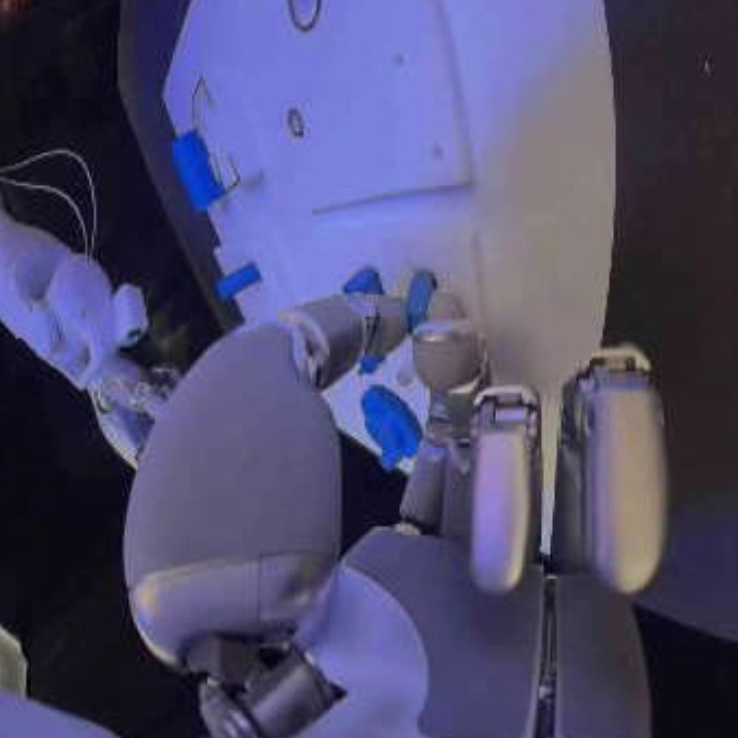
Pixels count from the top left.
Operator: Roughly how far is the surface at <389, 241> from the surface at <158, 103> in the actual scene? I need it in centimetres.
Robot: 30.5 centimetres
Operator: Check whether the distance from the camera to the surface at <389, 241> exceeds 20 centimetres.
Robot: No
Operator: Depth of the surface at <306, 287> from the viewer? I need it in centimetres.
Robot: 21.2 centimetres
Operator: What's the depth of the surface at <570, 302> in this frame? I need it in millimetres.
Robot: 99 millimetres
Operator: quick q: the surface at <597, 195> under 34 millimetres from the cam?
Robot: No
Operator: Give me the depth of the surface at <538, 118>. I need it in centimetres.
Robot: 7.4 centimetres
